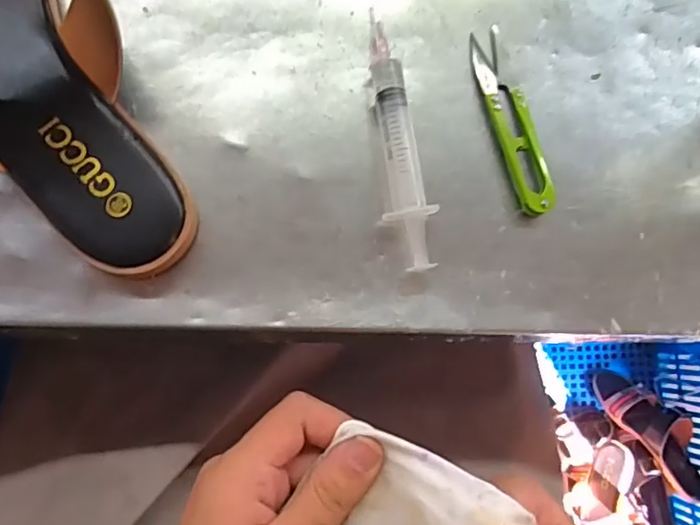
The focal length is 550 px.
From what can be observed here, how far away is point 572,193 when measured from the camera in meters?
0.292

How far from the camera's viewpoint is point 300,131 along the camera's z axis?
0.919 feet

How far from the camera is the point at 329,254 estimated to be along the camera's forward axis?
0.275 meters

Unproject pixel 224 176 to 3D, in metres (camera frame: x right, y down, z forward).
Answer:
(-0.062, -0.043, 0.273)

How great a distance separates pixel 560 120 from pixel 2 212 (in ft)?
0.937

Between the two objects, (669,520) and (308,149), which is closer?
(308,149)

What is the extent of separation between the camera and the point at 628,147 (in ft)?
0.986

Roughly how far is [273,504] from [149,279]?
0.118 meters

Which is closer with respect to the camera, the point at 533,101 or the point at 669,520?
the point at 533,101

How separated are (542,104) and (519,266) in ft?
0.297

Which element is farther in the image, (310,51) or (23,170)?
(310,51)

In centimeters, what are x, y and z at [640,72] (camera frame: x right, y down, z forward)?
(16.3, -10.6, 30.8)

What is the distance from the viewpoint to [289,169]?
0.910 ft

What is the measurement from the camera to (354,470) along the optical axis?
22.7 centimetres

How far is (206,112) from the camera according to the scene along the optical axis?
277 mm

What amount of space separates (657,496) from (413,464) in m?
1.008

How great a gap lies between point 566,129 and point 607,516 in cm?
88.3

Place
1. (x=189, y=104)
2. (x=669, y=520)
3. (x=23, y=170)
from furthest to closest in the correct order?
(x=669, y=520) → (x=189, y=104) → (x=23, y=170)

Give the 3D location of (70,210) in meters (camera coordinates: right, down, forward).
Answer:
(-0.125, -0.023, 0.246)

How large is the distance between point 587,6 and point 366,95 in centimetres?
13.6

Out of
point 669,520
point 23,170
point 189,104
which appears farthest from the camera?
point 669,520

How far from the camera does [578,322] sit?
28.4cm

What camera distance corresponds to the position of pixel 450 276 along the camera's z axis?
281mm
